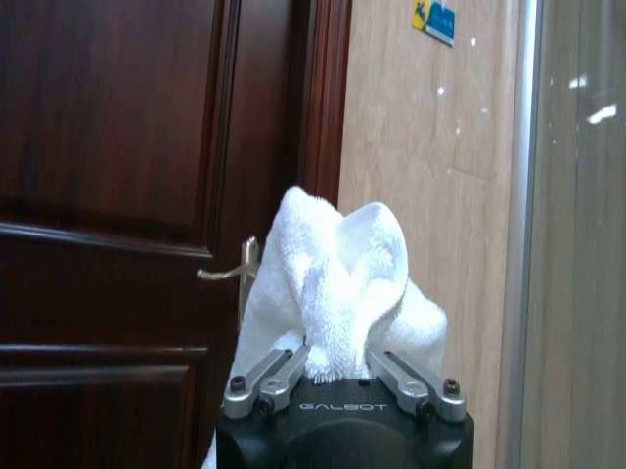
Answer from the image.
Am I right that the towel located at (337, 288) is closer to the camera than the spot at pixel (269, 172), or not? Yes
